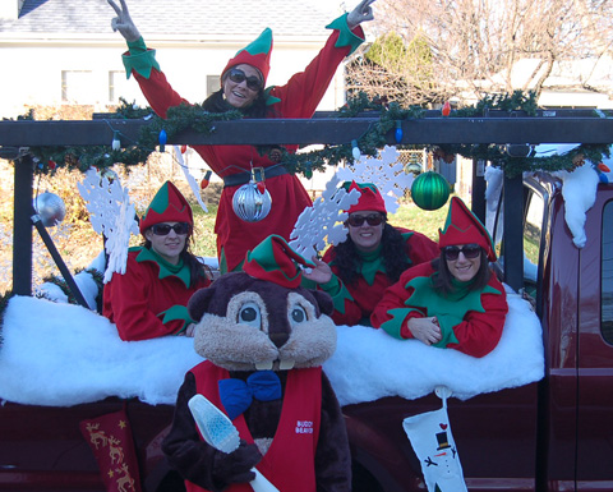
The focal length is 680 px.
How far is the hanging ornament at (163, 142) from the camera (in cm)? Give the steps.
Edge pixels: (163, 129), (163, 152)
Actual size ≈ 8.2 cm
Size in the image = 152 − 129 = 23 px
Depth = focal length × actual size / size in the image = 680 × 8.2 / 23 = 242.4 cm
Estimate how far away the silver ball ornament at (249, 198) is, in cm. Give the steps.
Edge pixels: (252, 168), (252, 222)
Actual size ≈ 22.2 cm
Size in the image = 222 − 168 = 54 px
Depth = focal length × actual size / size in the image = 680 × 22.2 / 54 = 279.6 cm
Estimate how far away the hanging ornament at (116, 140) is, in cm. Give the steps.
Edge pixels: (116, 130), (116, 151)
Actual size ≈ 7.4 cm
Size in the image = 151 − 130 = 21 px
Depth = focal length × actual size / size in the image = 680 × 7.4 / 21 = 239.6 cm
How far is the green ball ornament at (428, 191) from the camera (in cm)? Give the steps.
Edge pixels: (410, 190), (451, 190)
Actual size ≈ 17.7 cm
Size in the image = 451 − 410 = 41 px
Depth = focal length × actual size / size in the image = 680 × 17.7 / 41 = 293.6 cm
